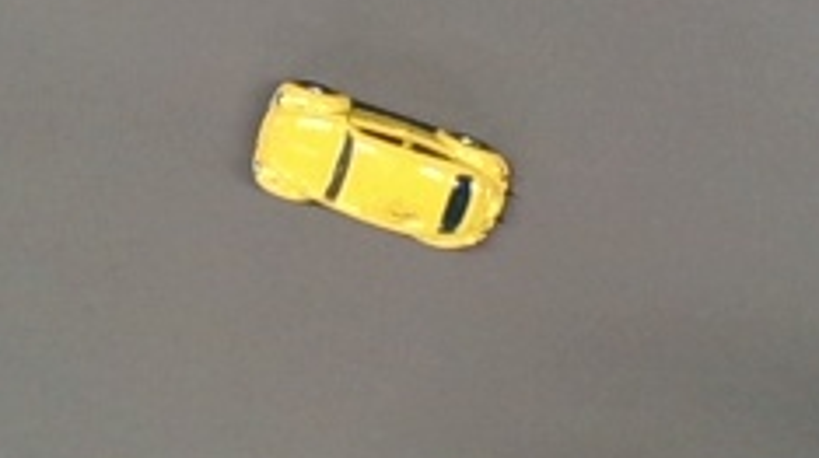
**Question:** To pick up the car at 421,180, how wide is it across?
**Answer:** 1.8 in.

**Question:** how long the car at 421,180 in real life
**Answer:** 4.2 in.

